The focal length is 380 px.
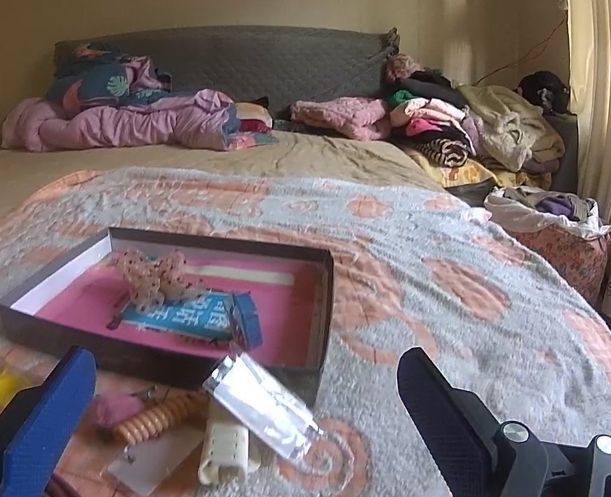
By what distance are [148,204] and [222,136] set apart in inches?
26.39

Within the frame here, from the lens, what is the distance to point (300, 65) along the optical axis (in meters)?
1.96

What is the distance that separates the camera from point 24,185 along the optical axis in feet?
2.59

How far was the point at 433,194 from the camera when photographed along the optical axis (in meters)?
0.89

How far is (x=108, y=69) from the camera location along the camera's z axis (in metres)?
1.35

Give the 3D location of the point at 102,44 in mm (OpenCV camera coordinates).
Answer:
(-1049, -1113, 1610)

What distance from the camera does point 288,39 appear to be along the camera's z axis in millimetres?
1942

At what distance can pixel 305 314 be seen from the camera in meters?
0.39

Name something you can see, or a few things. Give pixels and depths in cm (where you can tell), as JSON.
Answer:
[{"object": "clear packet", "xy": [263, 406]}, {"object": "pink floor", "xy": [300, 329], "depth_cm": 36.0}, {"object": "laundry basket", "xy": [559, 236], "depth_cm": 110.0}]

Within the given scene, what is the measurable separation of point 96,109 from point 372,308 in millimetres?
1438

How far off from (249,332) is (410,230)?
0.43 meters

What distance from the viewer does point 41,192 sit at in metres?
0.69

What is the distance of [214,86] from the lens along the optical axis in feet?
6.48

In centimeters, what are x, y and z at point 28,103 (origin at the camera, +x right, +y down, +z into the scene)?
(-127.1, -69.6, 133.2)

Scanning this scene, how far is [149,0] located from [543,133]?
2401mm

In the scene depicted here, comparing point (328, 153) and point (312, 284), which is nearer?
point (312, 284)

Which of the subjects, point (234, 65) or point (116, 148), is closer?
point (116, 148)

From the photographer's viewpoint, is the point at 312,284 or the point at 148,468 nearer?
the point at 148,468
